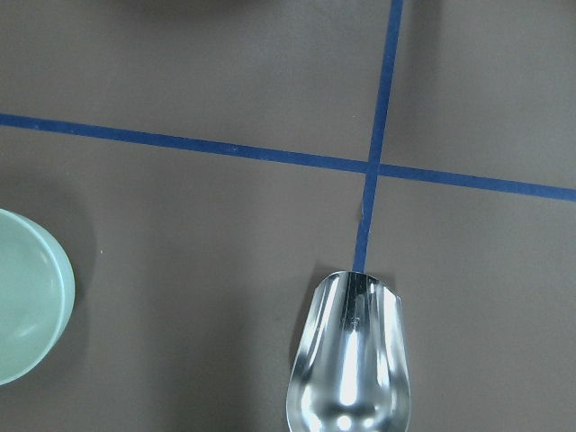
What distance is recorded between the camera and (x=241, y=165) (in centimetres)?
35.5

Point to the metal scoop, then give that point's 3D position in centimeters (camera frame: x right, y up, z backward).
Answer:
(354, 360), at (5.3, -11.8, -33.8)

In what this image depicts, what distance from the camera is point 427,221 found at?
356mm

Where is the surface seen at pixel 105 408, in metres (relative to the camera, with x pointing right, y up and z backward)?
(-0.160, -0.169, -0.362)

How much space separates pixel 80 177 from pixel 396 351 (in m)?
0.30

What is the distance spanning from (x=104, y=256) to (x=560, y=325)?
15.66 inches

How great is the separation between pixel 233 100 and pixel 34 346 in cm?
26.3

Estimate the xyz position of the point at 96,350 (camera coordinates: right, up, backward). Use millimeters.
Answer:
(-167, -118, -361)

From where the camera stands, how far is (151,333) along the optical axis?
0.36m

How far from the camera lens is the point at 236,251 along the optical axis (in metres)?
0.36

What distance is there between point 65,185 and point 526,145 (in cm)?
39.5

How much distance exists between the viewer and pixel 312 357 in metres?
0.34

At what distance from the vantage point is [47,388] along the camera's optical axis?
0.36 metres

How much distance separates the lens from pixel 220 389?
0.36 meters

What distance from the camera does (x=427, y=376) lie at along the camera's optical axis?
361 mm
